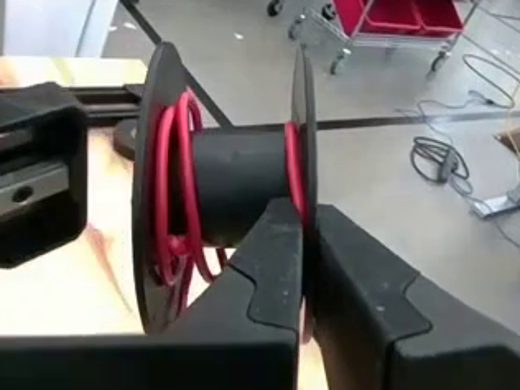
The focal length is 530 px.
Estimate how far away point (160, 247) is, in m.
0.111
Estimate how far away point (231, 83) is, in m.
2.680
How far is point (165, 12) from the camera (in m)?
3.108
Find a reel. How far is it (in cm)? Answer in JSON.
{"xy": [211, 173], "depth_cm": 11.8}
